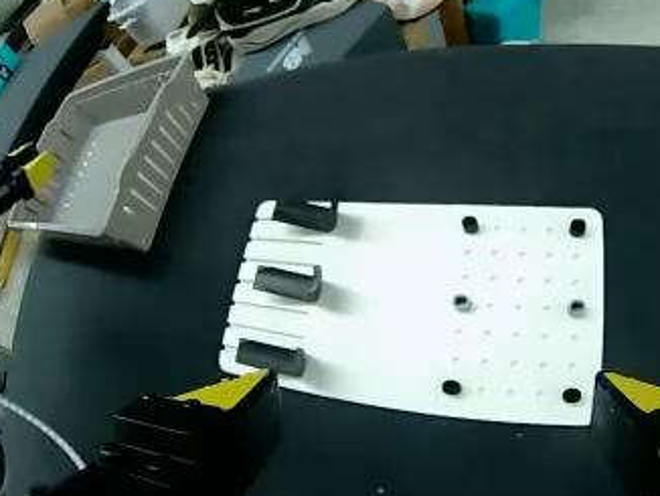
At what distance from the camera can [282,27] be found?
70.1 cm

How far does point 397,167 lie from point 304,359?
181mm

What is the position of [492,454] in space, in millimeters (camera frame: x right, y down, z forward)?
(102, 142, 249)

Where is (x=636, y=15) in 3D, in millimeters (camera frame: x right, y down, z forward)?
(1121, -906, 1137)

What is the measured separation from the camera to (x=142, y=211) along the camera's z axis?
453mm

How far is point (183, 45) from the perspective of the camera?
3.106 ft

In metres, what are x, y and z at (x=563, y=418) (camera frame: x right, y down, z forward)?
(0.144, 0.115, 0.231)

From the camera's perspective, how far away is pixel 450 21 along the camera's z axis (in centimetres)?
102.8

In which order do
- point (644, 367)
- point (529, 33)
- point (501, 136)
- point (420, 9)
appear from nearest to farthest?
point (644, 367) < point (501, 136) < point (420, 9) < point (529, 33)

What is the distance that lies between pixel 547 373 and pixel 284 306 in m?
0.210

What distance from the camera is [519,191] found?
310 millimetres

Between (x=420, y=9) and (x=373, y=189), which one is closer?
(x=373, y=189)

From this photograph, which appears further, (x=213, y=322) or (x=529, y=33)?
(x=529, y=33)

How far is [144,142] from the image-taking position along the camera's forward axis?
0.441 meters

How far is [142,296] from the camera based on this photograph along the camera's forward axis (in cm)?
44.4

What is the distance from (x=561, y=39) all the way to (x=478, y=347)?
1437 mm

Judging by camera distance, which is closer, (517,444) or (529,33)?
(517,444)

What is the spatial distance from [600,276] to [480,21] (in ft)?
3.428

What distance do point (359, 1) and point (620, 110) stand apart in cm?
56.2

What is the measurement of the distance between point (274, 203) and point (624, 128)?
1.063 feet

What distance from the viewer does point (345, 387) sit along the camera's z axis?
1.000 feet

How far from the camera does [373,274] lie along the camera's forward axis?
1.079 ft

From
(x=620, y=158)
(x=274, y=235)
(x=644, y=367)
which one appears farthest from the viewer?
(x=274, y=235)
